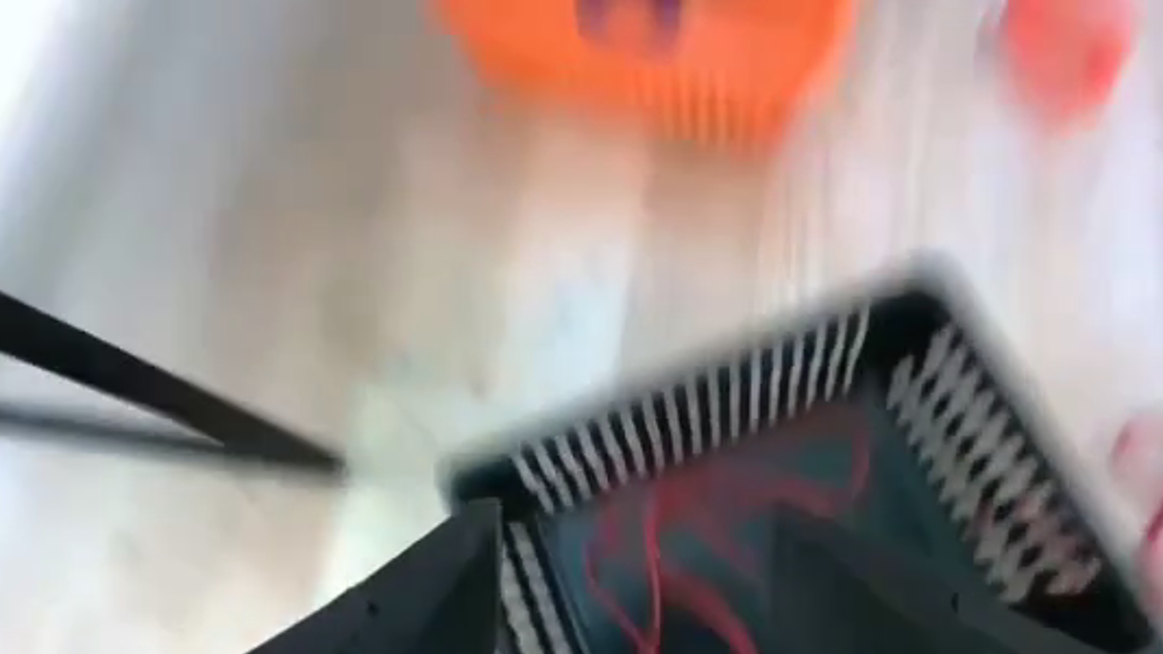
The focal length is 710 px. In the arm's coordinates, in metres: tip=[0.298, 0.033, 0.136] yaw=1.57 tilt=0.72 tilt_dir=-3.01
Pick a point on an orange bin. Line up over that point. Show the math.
Orange bin: pixel (726, 79)
Where the gripper would land: (644, 607)
Error right in the picture ~ 0.044 m
Error up in the picture ~ 0.205 m
Picture right, in the arm's axes = (cos(yaw), sin(yaw)) = (cos(1.57), sin(1.57)) = (0.001, 1.000)
Picture up, in the arm's axes = (-sin(yaw), cos(yaw)) = (-1.000, 0.001)
Move = error right * picture right + error up * picture up = 0.044 * (0.001, 1.000) + 0.205 * (-1.000, 0.001) = (-0.205, 0.044) m
Target = tip + move = (0.298, 0.033) + (-0.205, 0.044) = (0.093, 0.077) m
Distance to move = sqrt((-0.205)**2 + 0.044**2) = 0.210 m
Lined up already (within 0.02 m)? 0.210 >= 0.02, so no
